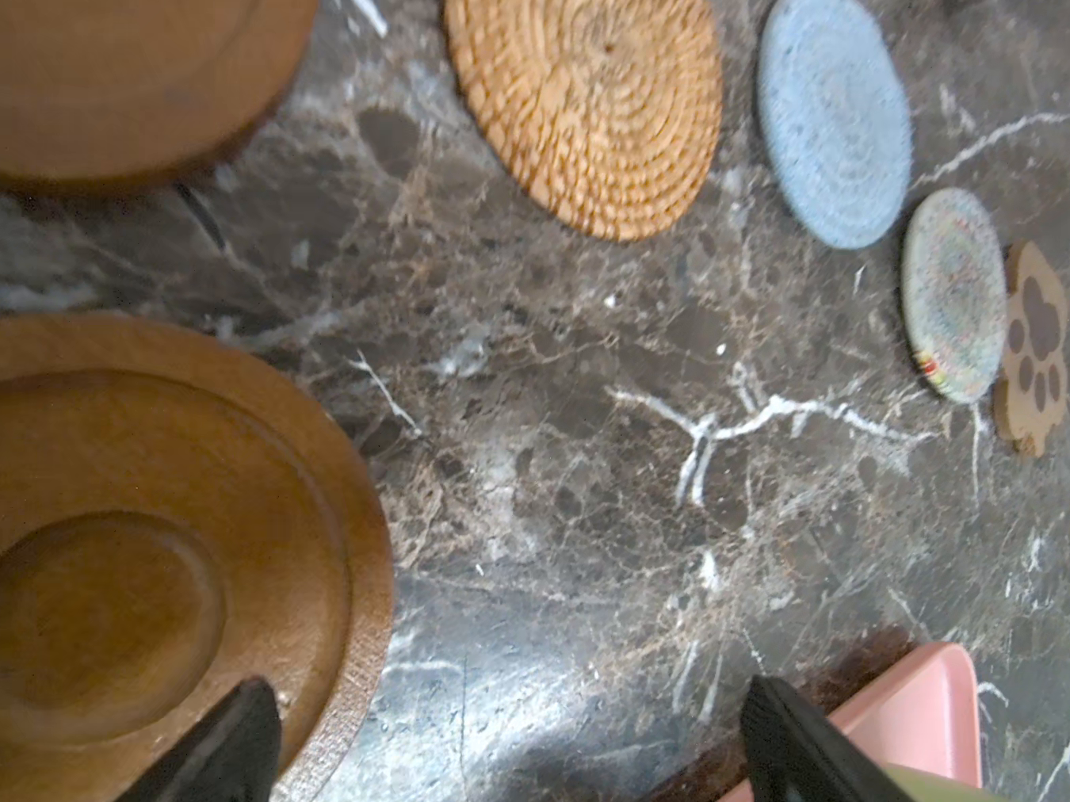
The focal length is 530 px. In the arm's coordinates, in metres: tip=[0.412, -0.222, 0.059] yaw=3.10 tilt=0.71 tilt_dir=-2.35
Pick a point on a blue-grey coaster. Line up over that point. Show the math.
Blue-grey coaster: pixel (833, 108)
Spot straight below the gripper: (408, 624)
Gap right in the image ~ 0.182 m
Gap up in the image ~ 0.175 m
Image right, in the arm's axes = (cos(yaw), sin(yaw)) = (cos(3.10), sin(3.10)) = (-0.999, 0.042)
Image up, in the arm's axes = (-sin(yaw), cos(yaw)) = (-0.042, -0.999)
Move = gap right * image right + gap up * image up = 0.182 * (-0.999, 0.042) + 0.175 * (-0.042, -0.999) = (-0.189, -0.167) m
Target = tip + move = (0.412, -0.222) + (-0.189, -0.167) = (0.223, -0.389) m
Length of the move = sqrt((-0.189)**2 + (-0.167)**2) = 0.252 m
Lined up before the move (within 0.02 m)? 0.252 >= 0.02, so no
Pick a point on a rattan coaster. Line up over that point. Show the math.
Rattan coaster: pixel (579, 22)
Spot straight below the gripper: (408, 624)
Gap right in the image ~ 0.049 m
Gap up in the image ~ 0.162 m
Image right, in the arm's axes = (cos(yaw), sin(yaw)) = (cos(3.10), sin(3.10)) = (-0.999, 0.042)
Image up, in the arm's axes = (-sin(yaw), cos(yaw)) = (-0.042, -0.999)
Move = gap right * image right + gap up * image up = 0.049 * (-0.999, 0.042) + 0.162 * (-0.042, -0.999) = (-0.056, -0.160) m
Target = tip + move = (0.412, -0.222) + (-0.056, -0.160) = (0.356, -0.382) m
Length of the move = sqrt((-0.056)**2 + (-0.160)**2) = 0.170 m
Lined up before the move (within 0.02 m)? 0.170 >= 0.02, so no
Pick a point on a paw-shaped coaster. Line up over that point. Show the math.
Paw-shaped coaster: pixel (1034, 372)
Spot straight below the gripper: (408, 624)
Gap right in the image ~ 0.413 m
Gap up in the image ~ 0.080 m
Image right, in the arm's axes = (cos(yaw), sin(yaw)) = (cos(3.10), sin(3.10)) = (-0.999, 0.042)
Image up, in the arm's axes = (-sin(yaw), cos(yaw)) = (-0.042, -0.999)
Move = gap right * image right + gap up * image up = 0.413 * (-0.999, 0.042) + 0.080 * (-0.042, -0.999) = (-0.416, -0.063) m
Target = tip + move = (0.412, -0.222) + (-0.416, -0.063) = (-0.004, -0.285) m
Length of the move = sqrt((-0.416)**2 + (-0.063)**2) = 0.421 m
Lined up before the move (within 0.02 m)? 0.421 >= 0.02, so no
